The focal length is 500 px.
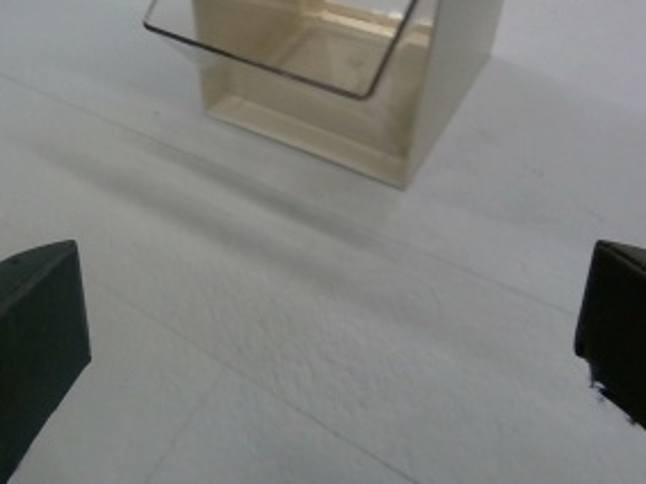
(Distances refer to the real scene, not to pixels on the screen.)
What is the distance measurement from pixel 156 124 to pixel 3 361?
0.268m

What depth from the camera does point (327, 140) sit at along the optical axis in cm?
28.6

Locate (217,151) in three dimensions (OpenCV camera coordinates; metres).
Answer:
(-0.062, -0.054, 0.289)

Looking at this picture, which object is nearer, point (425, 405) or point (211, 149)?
point (425, 405)

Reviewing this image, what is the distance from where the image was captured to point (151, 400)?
0.211 metres

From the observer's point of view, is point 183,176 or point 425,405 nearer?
point 425,405

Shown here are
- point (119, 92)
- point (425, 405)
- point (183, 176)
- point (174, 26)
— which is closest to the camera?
point (425, 405)

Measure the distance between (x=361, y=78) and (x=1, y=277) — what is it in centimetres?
27.2

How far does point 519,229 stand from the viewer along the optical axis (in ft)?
0.805

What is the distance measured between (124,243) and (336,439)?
0.148 meters

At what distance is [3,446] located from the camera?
6.3cm

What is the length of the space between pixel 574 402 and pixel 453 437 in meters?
0.049

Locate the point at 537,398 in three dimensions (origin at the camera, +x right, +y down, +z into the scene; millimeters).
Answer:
(84, 61, 203)

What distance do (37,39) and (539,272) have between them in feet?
1.298

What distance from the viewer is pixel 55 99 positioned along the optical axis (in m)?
0.331

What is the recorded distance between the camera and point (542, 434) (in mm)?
195

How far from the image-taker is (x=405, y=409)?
0.665 ft

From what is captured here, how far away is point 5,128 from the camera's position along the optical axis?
0.318 meters

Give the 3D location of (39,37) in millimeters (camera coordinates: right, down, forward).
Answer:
(-228, -165, 376)

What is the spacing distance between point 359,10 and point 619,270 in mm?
306

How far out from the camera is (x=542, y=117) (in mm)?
285

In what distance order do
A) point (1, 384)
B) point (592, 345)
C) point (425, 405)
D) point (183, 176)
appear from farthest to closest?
point (183, 176), point (425, 405), point (592, 345), point (1, 384)

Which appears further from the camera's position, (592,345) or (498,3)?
(498,3)
